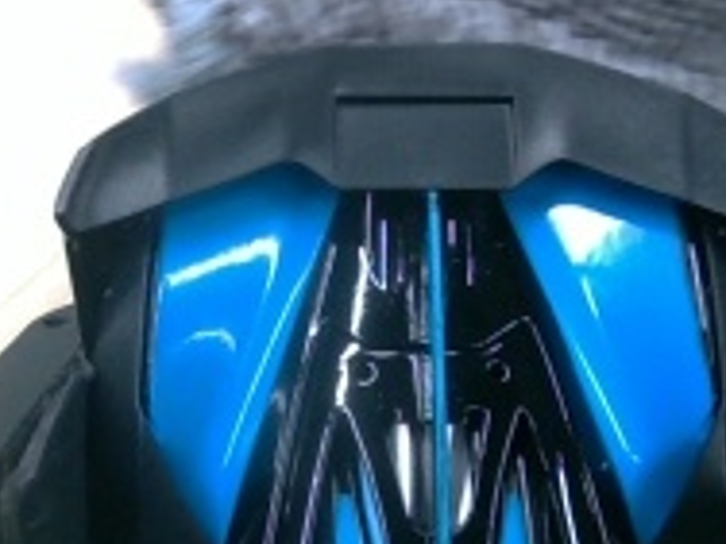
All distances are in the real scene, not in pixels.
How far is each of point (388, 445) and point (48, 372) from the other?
0.032m

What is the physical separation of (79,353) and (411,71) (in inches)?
1.63

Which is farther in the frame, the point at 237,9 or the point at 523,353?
the point at 237,9

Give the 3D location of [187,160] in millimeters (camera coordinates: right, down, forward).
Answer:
(-16, -10, 75)

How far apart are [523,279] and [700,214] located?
17 millimetres

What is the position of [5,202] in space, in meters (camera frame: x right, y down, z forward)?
(-0.092, -0.018, 0.211)

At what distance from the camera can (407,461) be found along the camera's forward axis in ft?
0.248

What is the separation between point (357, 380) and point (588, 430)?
0.021 m

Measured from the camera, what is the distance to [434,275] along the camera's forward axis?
0.252ft

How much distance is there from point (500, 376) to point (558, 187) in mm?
18

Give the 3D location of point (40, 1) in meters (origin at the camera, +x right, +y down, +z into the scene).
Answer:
(-0.099, -0.083, 0.254)

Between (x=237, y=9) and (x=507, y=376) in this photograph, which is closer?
(x=507, y=376)

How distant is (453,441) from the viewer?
76 millimetres

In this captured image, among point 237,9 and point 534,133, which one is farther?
point 237,9

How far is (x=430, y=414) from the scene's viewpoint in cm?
7.6

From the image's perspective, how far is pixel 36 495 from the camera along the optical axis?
6.6 cm

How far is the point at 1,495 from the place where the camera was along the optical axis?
0.062m

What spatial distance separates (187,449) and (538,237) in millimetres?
37

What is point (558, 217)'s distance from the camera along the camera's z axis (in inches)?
3.03

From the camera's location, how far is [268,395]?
75 mm

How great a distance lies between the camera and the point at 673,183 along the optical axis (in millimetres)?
76
